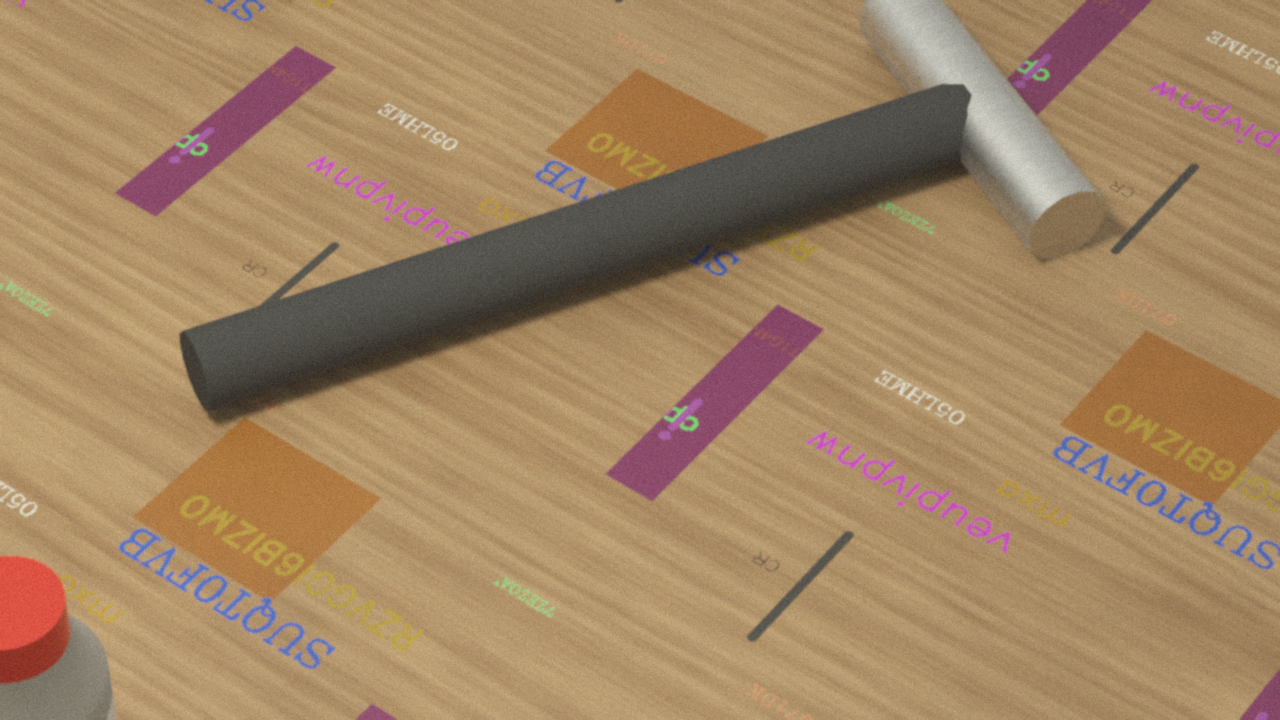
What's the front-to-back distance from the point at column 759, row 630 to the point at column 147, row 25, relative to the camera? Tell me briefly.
0.170 m, approximately.
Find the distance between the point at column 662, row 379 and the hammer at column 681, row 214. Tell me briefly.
Somewhere around 0.053 m.
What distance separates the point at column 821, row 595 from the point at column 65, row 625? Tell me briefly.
Looks like 0.229 m.
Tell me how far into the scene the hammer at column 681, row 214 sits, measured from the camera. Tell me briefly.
Estimated at 1.085 m.
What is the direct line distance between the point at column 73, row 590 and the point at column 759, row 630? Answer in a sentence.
It's about 0.192 m.
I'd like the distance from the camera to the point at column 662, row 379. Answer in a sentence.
I'd say 1.069 m.
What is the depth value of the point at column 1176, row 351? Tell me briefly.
About 1.079 m.
